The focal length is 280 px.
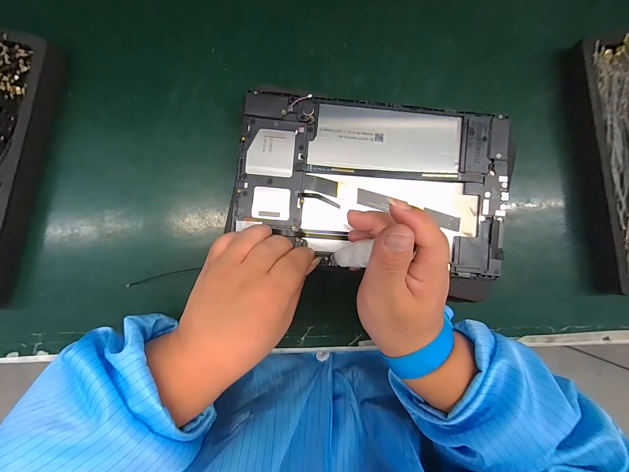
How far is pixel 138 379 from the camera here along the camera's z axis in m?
0.163

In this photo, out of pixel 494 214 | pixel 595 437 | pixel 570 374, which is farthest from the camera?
pixel 570 374

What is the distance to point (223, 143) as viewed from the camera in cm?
27.5

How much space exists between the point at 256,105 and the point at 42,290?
0.872 ft

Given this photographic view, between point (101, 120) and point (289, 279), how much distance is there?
0.794 feet

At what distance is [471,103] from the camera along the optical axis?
27.7 centimetres

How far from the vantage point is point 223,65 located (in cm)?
27.4

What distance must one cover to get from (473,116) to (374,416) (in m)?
0.289

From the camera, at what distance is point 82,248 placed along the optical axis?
0.265 meters

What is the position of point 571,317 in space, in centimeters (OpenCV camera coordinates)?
(26.2, 8.3, 28.3)

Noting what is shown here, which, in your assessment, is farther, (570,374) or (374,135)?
(570,374)

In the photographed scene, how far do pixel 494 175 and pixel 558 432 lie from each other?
7.64 inches

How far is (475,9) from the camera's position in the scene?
0.280 meters

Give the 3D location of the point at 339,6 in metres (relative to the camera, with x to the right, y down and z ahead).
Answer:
(0.025, -0.228, 0.275)

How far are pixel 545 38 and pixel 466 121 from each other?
133mm

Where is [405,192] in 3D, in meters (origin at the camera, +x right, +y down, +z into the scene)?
(0.083, -0.039, 0.251)

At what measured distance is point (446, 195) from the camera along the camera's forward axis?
254mm

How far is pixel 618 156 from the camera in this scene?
0.266m

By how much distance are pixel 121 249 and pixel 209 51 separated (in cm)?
21.1

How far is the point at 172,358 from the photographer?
0.184m

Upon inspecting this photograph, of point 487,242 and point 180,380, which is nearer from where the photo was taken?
point 180,380

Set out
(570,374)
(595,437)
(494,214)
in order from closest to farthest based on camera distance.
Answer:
(595,437), (494,214), (570,374)

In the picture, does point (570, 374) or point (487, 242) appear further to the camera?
point (570, 374)
